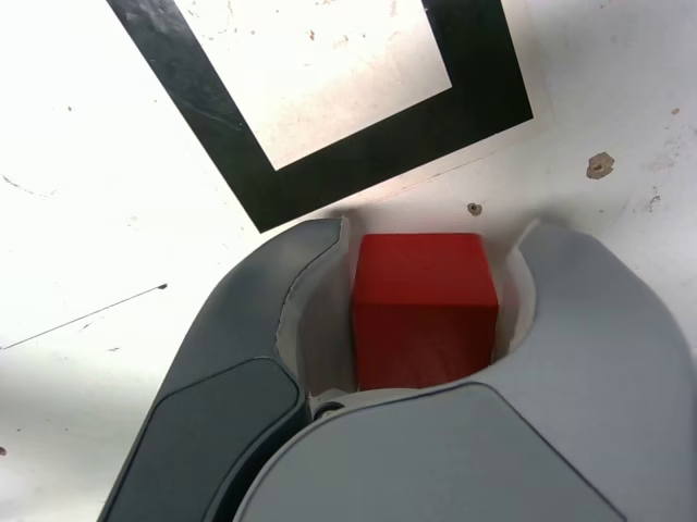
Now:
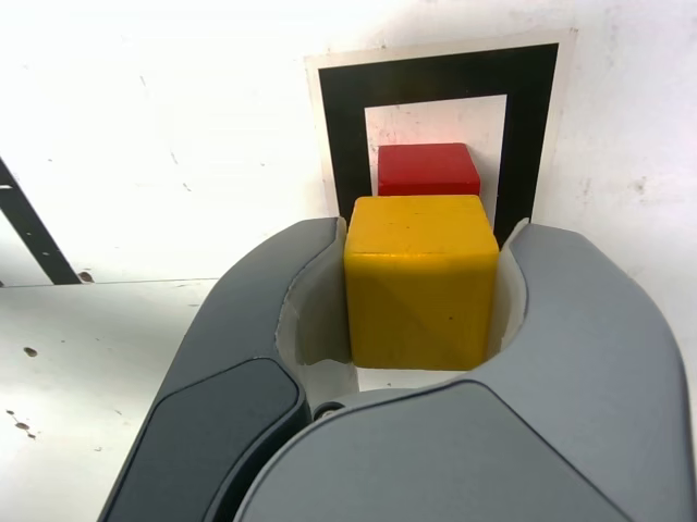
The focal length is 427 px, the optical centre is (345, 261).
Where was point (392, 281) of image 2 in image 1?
moved
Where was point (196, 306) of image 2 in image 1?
[118, 349]
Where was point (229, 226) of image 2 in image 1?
[87, 222]
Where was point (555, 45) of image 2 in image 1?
out of view
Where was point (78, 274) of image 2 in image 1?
out of view
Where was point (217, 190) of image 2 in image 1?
[45, 173]
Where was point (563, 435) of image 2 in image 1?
on the gripper
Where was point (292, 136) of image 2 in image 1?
[79, 45]
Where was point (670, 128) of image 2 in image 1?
out of view
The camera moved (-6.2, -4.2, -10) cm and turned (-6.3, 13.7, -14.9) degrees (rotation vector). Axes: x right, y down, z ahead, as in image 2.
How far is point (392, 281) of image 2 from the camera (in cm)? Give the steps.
In image 1: it moved, so can't triangulate
Depth ≈ 10.9 cm
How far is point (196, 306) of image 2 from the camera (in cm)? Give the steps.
In image 1: (118, 349)
Lens distortion: small
Corrected for the turn = (118, 349) rotated by (6.3, -13.7, 14.9) degrees = (-44, 227)
Disparity in x = -44 - 196 = -240 px
Pixels from centre = -44 - 345 = -389 px
Depth = (focal length × move right - pixels from centre × move ahead) / disparity = (427 × (-6.2) - (-389) × (-10)) / (-240) = (-2647.4 - 3890) / (-240) = -6537.4 / (-240) = 27.2 cm
